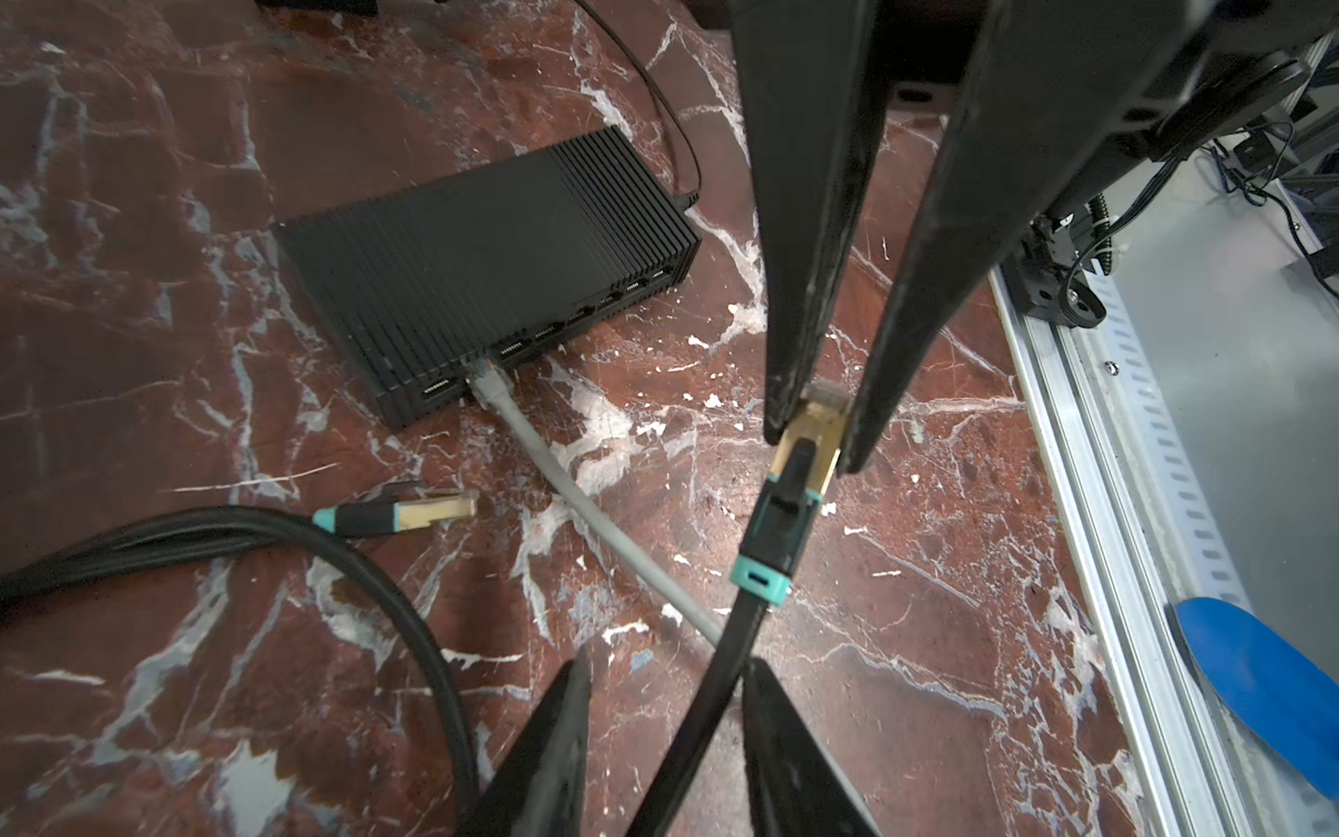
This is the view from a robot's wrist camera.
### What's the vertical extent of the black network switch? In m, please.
0.03 m

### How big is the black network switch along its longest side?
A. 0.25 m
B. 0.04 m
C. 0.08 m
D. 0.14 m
D

